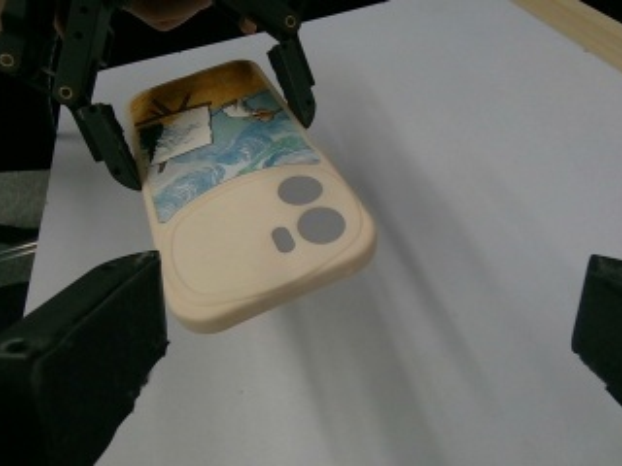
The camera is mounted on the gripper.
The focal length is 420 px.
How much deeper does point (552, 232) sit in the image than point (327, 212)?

Around 9.7 centimeters.

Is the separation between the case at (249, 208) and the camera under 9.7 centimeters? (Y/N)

N.

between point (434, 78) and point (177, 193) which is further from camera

Point (434, 78).

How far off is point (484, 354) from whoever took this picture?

Around 22.1 centimeters.

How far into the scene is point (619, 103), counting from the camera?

Around 32.1 centimeters.

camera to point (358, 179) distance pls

Around 31.9 centimeters.

